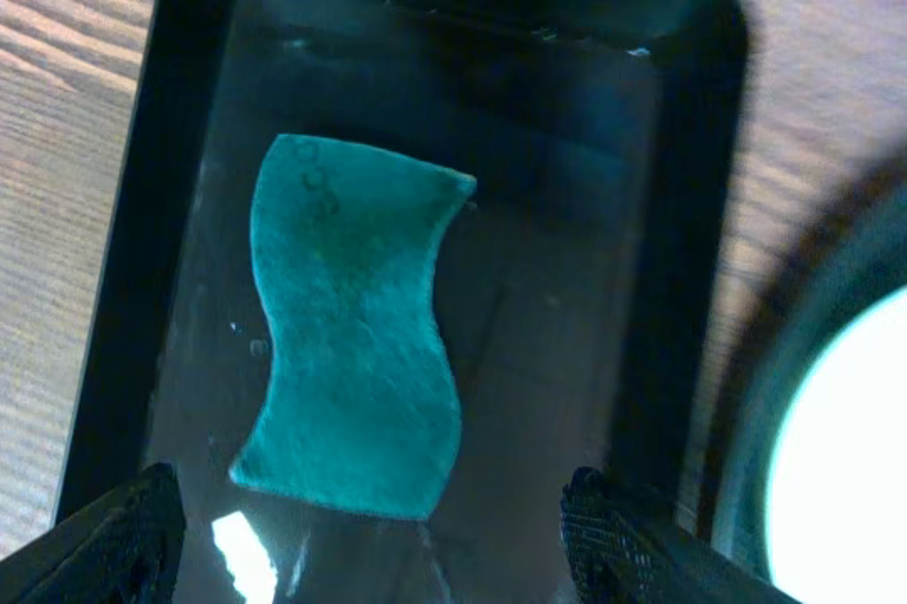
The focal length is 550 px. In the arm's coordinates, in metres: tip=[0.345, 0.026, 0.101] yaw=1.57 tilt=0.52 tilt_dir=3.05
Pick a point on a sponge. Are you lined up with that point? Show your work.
Sponge: at (353, 445)
Going straight down, the gripper lands at: (358, 424)
Error right in the image ≈ -0.001 m
Error up in the image ≈ -0.006 m
Image right, in the arm's axes = (cos(yaw), sin(yaw)) = (cos(1.57), sin(1.57)) = (0.001, 1.000)
Image up, in the arm's axes = (-sin(yaw), cos(yaw)) = (-1.000, 0.001)
Move = error right × image right + error up × image up = -0.001 × (0.001, 1.000) + (-0.006) × (-1.000, 0.001) = (0.006, -0.001) m
Target = tip + move = (0.345, 0.026) + (0.006, -0.001) = (0.351, 0.025) m
Length of the move = √(0.006² + (-0.001)²) = 0.006 m
Lined up (within 0.02 m)? 0.006 < 0.02, so yes
